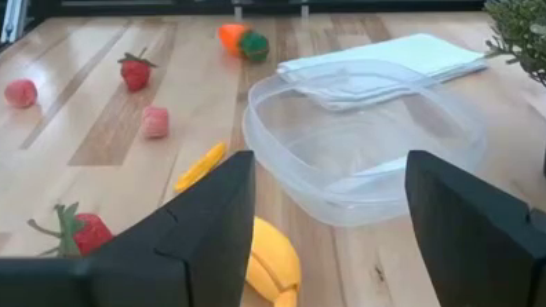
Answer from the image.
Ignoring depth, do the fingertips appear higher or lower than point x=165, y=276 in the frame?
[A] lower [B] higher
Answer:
[B] higher
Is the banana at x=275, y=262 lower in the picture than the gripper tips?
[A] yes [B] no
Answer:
[A] yes
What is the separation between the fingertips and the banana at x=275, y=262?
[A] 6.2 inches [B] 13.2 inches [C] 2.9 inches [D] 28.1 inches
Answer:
[A] 6.2 inches
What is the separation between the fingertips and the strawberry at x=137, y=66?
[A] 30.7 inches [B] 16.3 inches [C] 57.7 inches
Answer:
[B] 16.3 inches
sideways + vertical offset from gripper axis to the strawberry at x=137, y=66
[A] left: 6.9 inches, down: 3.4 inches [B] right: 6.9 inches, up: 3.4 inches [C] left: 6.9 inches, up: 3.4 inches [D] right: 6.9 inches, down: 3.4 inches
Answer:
[A] left: 6.9 inches, down: 3.4 inches
